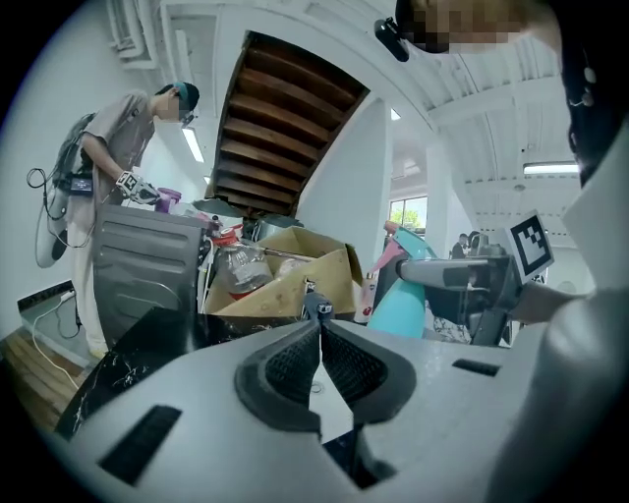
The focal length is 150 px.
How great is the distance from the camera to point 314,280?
52.9 centimetres

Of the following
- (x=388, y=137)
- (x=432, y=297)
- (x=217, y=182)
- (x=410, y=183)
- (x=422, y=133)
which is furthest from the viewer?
(x=410, y=183)

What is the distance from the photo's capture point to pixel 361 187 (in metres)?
1.197

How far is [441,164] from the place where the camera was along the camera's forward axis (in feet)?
4.107

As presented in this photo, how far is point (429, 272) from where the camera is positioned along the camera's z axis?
13.5 cm

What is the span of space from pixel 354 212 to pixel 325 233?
1.451 ft

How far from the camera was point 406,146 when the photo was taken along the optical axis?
1.560 metres

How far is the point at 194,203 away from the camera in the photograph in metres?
0.972

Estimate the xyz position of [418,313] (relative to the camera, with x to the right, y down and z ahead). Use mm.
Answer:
(129, 82, 158)

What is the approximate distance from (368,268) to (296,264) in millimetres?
573

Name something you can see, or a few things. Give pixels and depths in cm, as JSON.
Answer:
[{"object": "bottle", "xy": [405, 301], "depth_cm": 16.4}]

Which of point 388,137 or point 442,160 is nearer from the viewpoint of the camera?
point 388,137

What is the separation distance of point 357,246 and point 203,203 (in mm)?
1283

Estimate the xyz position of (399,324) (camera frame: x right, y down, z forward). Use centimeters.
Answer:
(10.4, 9.4, 15.9)

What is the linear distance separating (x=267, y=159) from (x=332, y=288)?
5.745 feet

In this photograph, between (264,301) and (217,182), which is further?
(217,182)

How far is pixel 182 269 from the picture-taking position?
0.428 meters

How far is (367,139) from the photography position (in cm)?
118.6
